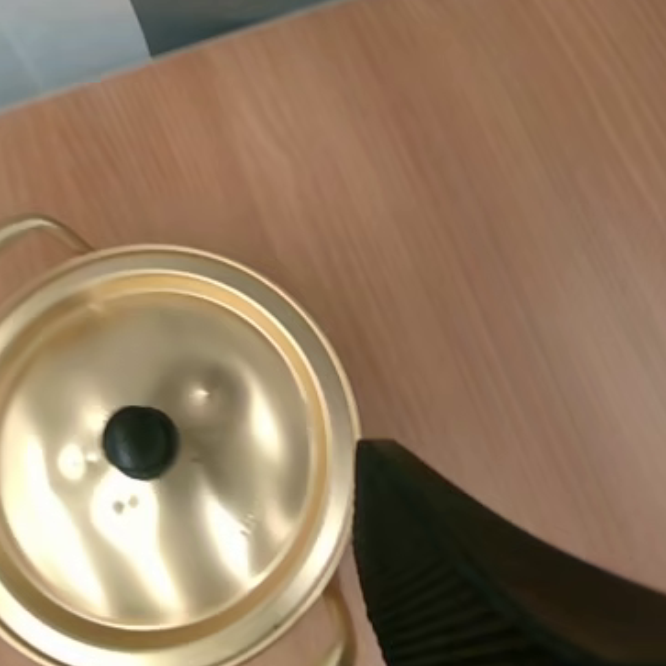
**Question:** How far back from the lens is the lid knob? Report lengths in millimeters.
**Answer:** Approximately 255 mm.

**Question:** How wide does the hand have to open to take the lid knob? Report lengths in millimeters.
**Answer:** That'd be about 28 mm.

